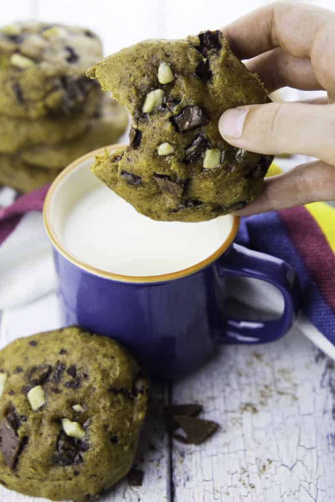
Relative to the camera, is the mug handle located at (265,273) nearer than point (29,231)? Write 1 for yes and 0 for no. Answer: 1
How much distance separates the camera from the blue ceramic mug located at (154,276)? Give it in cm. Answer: Depth: 37.6 cm.
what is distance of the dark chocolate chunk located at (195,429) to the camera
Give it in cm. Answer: I'd estimate 40.4 cm.
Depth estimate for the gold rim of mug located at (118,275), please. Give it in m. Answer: Roughly 0.376 m.
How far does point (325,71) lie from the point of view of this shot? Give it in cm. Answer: 39.0 cm.
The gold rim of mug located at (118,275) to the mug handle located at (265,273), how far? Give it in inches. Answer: Straight line: 2.6 in.
